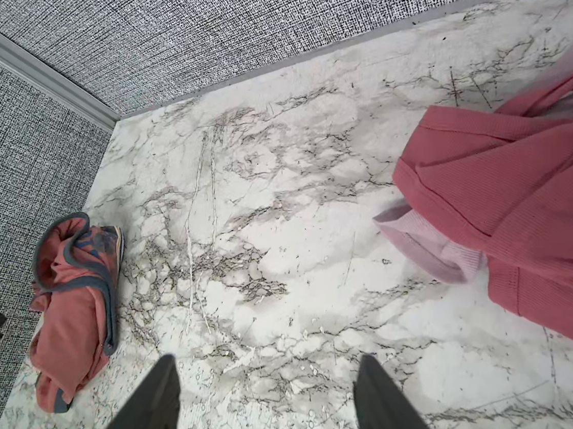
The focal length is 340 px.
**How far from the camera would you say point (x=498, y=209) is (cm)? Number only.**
23.4

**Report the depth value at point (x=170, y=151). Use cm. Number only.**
61.0

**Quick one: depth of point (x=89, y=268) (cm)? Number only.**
50.0

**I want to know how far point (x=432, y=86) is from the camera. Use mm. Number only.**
375

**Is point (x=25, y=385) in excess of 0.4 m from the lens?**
yep

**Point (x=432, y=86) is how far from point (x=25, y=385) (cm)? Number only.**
77.2

